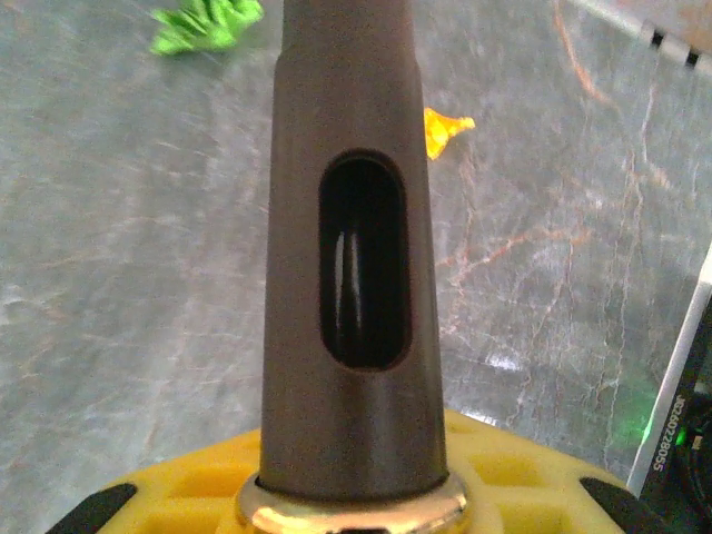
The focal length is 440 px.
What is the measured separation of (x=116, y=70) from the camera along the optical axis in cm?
25.4

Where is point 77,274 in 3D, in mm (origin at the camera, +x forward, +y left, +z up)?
(227, 143, -3)

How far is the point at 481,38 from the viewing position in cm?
28.7

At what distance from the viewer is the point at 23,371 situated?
0.705 ft

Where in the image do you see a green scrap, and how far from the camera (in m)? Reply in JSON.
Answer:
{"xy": [205, 22], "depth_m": 0.242}

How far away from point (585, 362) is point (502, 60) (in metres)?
0.197

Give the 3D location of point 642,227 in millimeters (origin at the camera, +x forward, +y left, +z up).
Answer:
(271, -182, 25)

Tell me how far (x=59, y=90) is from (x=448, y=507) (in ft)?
0.965

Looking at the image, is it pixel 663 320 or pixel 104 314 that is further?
pixel 663 320

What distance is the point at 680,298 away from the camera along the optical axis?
26.4 centimetres

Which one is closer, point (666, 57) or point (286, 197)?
point (286, 197)

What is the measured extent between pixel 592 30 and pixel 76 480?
1.343ft

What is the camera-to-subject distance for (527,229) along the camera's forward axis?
262 millimetres

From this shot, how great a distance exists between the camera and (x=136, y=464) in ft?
0.695

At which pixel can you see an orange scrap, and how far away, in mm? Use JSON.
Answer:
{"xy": [445, 129], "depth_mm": 247}

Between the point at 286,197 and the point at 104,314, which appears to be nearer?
the point at 286,197

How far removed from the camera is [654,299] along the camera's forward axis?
0.858ft

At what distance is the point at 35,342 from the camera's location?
21.8 cm

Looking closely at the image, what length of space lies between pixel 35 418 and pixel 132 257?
9.0 cm
